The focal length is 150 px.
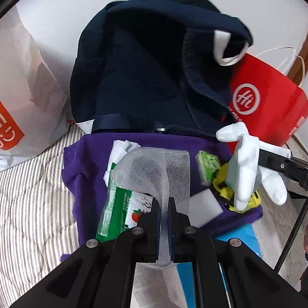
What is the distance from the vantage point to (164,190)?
12.1 centimetres

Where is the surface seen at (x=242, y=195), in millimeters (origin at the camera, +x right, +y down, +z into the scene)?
(84, 38, 116)

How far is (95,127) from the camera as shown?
240 millimetres

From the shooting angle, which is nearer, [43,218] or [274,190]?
[274,190]

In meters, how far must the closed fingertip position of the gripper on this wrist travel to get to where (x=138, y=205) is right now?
0.095

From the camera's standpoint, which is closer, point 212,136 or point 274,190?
point 274,190

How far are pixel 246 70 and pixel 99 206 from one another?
1.471 ft

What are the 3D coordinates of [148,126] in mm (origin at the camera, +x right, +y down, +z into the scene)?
(-11, -55, 290)

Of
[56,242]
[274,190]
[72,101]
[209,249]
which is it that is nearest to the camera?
[209,249]

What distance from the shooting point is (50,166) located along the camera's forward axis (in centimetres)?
22.6

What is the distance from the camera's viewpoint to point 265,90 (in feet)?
0.779

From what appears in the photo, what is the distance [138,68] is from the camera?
26.4 centimetres

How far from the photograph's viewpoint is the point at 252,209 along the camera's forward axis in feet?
0.781

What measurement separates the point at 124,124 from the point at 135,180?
0.161m

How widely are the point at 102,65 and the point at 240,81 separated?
33.4 centimetres

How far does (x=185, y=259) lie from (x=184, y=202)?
0.072m

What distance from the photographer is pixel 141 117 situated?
27.8cm

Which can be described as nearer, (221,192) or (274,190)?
(274,190)

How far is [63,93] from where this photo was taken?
24.3 centimetres

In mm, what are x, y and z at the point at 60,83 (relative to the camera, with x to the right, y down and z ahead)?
(-213, -163, 250)

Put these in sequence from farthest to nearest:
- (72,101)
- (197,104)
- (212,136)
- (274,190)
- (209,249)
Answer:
(197,104) > (212,136) > (72,101) > (274,190) > (209,249)

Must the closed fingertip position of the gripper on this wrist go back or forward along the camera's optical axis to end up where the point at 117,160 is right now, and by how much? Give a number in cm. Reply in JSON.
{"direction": "forward", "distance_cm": 10.2}

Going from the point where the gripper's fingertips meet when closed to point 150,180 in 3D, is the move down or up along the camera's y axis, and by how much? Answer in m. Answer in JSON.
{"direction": "up", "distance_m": 0.022}

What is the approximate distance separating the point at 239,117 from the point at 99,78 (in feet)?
1.120

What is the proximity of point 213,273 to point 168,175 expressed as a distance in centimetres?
9.5

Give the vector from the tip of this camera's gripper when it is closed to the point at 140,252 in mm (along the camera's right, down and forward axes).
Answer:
(-15, 8, -63)

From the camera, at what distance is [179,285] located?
0.371 feet
